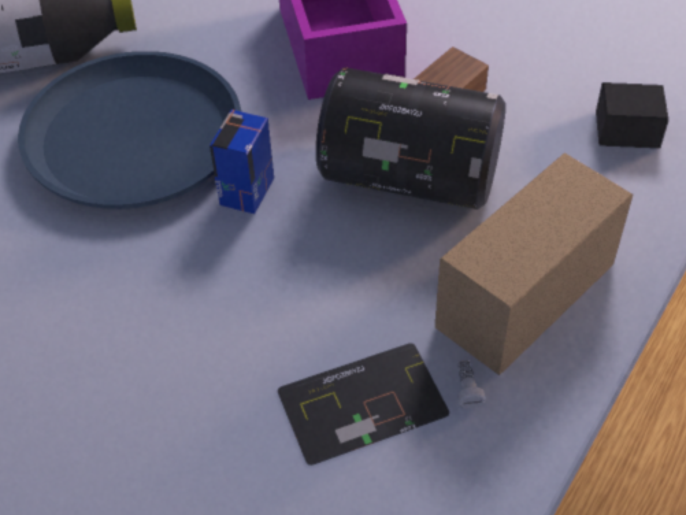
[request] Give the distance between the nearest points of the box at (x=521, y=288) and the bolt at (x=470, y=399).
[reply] ~9 millimetres
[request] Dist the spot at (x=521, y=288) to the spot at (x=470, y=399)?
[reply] ~70 millimetres
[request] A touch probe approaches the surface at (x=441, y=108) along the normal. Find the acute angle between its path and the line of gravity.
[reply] ~10 degrees
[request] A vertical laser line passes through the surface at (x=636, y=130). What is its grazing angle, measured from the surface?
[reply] ~0 degrees
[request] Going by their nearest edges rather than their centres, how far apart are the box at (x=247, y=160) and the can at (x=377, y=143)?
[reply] ~33 millimetres
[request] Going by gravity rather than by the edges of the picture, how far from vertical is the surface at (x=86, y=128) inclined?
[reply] ~90 degrees
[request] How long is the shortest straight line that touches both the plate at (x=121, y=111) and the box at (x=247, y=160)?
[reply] ~5 millimetres
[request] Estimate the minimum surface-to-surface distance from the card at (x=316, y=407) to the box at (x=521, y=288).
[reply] ~17 millimetres
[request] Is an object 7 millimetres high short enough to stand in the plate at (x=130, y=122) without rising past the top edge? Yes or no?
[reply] yes
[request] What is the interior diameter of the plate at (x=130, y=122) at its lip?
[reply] ~143 millimetres
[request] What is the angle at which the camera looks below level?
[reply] ~51 degrees
